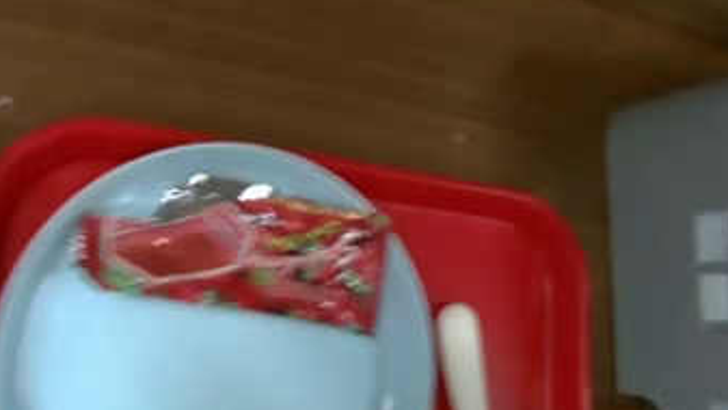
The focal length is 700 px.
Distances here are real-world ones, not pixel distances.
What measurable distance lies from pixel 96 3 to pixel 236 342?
158mm

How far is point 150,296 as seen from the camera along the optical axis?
28.1cm

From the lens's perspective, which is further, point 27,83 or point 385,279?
point 385,279

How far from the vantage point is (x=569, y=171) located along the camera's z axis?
0.402 m

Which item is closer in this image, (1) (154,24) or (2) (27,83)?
(2) (27,83)

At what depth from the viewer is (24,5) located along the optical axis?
0.927 feet

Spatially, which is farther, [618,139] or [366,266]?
[618,139]

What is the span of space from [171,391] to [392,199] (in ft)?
0.445

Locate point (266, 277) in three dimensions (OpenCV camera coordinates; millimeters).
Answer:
(-42, 31, 293)

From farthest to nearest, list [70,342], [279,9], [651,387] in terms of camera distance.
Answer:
[651,387] > [279,9] > [70,342]

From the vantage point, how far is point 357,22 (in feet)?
1.164

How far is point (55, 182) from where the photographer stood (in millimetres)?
273

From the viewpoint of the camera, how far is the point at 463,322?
340 millimetres

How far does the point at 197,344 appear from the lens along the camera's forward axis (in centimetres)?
28.9

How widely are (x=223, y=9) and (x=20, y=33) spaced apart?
0.090 metres

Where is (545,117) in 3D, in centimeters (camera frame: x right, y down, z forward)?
(10.0, -4.8, 40.1)

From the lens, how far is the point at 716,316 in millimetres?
352

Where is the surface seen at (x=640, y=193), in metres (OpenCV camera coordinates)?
(0.149, -0.006, 0.395)

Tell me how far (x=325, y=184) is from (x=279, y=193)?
0.85 inches

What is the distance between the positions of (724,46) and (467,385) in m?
0.305

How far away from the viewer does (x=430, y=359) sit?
317 millimetres

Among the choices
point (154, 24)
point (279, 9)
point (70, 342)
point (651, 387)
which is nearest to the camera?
point (70, 342)

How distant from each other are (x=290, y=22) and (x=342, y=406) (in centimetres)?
18.2
